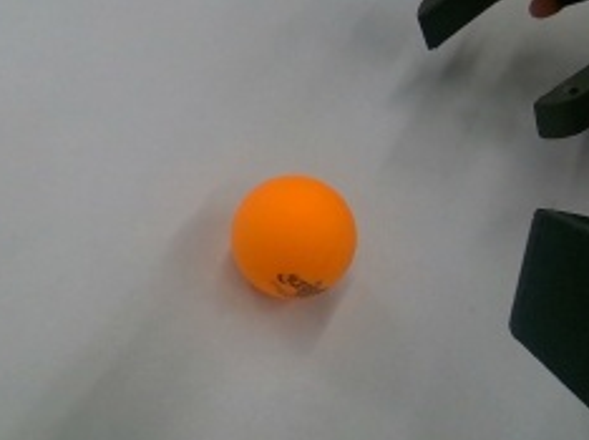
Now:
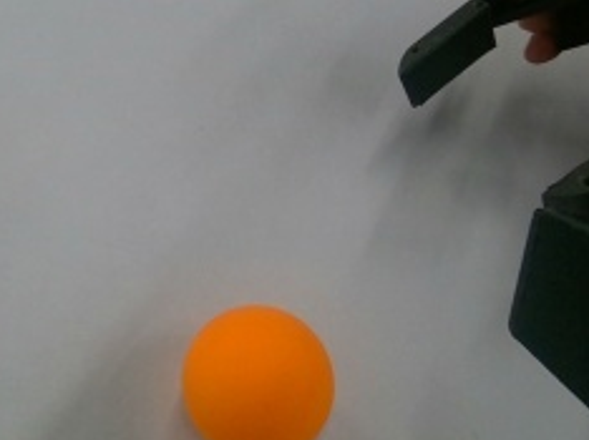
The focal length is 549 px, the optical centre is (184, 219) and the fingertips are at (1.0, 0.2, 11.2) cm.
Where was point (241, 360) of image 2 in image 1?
[283, 207]
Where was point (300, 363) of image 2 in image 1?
[331, 212]
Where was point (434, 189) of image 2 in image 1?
[446, 122]
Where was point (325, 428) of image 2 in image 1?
[350, 272]
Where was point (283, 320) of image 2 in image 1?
[314, 185]
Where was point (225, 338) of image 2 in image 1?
[269, 194]
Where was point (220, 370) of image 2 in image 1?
[265, 216]
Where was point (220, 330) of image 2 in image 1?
[264, 190]
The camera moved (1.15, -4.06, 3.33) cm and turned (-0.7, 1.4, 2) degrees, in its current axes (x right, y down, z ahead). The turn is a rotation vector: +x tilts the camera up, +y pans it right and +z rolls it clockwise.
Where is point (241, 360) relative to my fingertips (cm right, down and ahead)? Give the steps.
Same point in image 1: (283, 207)
Lens distortion: small
Without the rotation = (283, 207) rotated by (0.7, -1.4, -2) degrees = (269, 197)
Parallax in y = 197 - 360 = -163 px
Pixels from centre = 197 - 219 = -22 px
Depth = (focal length * move down - pixels from centre * move ahead) / parallax = (549 * (-4.06) - (-22) * 3.33) / (-163) = (-2228.94 - (-73.26)) / (-163) = -2155.68 / (-163) = 13.2 cm
Right of the camera = (x - centre x) * depth / focal length = (241 - 184) * 13.2 / 549 = 1.4 cm
Down from the camera = (y - centre y) * depth / focal length = (360 - 219) * 13.2 / 549 = 3.4 cm
Offset = (right, down, depth) - fingertips = (1.4, 3.4, 13.2) - (1.0, 0.2, 11.2) = (0.4, 3.2, 2.0) cm
If I closed now, would that point be between the fingertips? no
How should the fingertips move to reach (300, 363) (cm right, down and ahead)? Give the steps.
Same point in image 1: (331, 212)
Lens distortion: small
Without the rotation = (331, 212) rotated by (0.7, -1.4, -2) degrees = (316, 200)
Parallax in y = 200 - 363 = -163 px
Pixels from centre = 200 - 219 = -19 px
Depth = (focal length * move down - pixels from centre * move ahead) / parallax = (549 * (-4.06) - (-19) * 3.33) / (-163) = (-2228.94 - (-63.27)) / (-163) = -2165.67 / (-163) = 13.3 cm
Right of the camera = (x - centre x) * depth / focal length = (300 - 184) * 13.3 / 549 = 2.8 cm
Down from the camera = (y - centre y) * depth / focal length = (363 - 219) * 13.3 / 549 = 3.5 cm
Offset = (right, down, depth) - fingertips = (2.8, 3.5, 13.3) - (1.0, 0.2, 11.2) = (1.8, 3.3, 2.1) cm
If I closed now, would that point be between the fingertips? no
